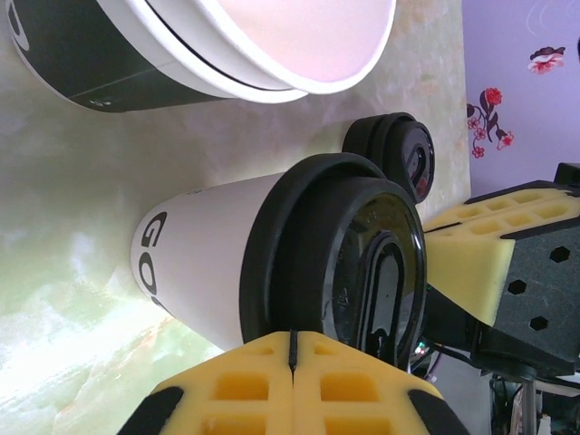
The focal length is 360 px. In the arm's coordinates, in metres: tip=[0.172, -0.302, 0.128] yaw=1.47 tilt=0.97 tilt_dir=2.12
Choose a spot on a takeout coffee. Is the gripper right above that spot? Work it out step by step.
Takeout coffee: at (200, 263)
Where the gripper would land: (281, 325)
Gap right in the picture ≈ -0.004 m
Gap up in the picture ≈ 0.015 m
Picture right, in the arm's axes = (cos(yaw), sin(yaw)) = (cos(1.47), sin(1.47)) = (0.101, 0.995)
Picture up, in the arm's axes = (-sin(yaw), cos(yaw)) = (-0.995, 0.101)
Move = gap right × picture right + gap up × picture up = -0.004 × (0.101, 0.995) + 0.015 × (-0.995, 0.101) = (-0.015, -0.002) m
New position = tip + move = (0.172, -0.302) + (-0.015, -0.002) = (0.157, -0.304) m
Distance to move = √((-0.015)² + (-0.002)²) = 0.015 m
Lined up (within 0.02 m)? 0.015 < 0.02, so yes
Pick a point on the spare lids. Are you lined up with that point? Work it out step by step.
Spare lids: at (399, 154)
Where the gripper would land: (281, 325)
Gap right in the picture ≈ 0.197 m
Gap up in the picture ≈ 0.082 m
Picture right, in the arm's axes = (cos(yaw), sin(yaw)) = (cos(1.47), sin(1.47)) = (0.101, 0.995)
Picture up, in the arm's axes = (-sin(yaw), cos(yaw)) = (-0.995, 0.101)
Move = gap right × picture right + gap up × picture up = 0.197 × (0.101, 0.995) + 0.082 × (-0.995, 0.101) = (-0.062, 0.204) m
New position = tip + move = (0.172, -0.302) + (-0.062, 0.204) = (0.110, -0.098) m
Distance to move = √((-0.062)² + 0.204²) = 0.213 m
Lined up (within 0.02 m)? 0.213 ≥ 0.02, so no
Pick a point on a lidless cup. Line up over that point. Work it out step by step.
Lidless cup: at (101, 63)
Where the gripper would land: (281, 325)
Gap right in the picture ≈ -0.034 m
Gap up in the picture ≈ 0.073 m
Picture right, in the arm's axes = (cos(yaw), sin(yaw)) = (cos(1.47), sin(1.47)) = (0.101, 0.995)
Picture up, in the arm's axes = (-sin(yaw), cos(yaw)) = (-0.995, 0.101)
Move = gap right × picture right + gap up × picture up = -0.034 × (0.101, 0.995) + 0.073 × (-0.995, 0.101) = (-0.076, -0.026) m
New position = tip + move = (0.172, -0.302) + (-0.076, -0.026) = (0.096, -0.328) m
Distance to move = √((-0.076)² + (-0.026)²) = 0.080 m
Lined up to begin with (within 0.02 m)? 0.080 ≥ 0.02, so no
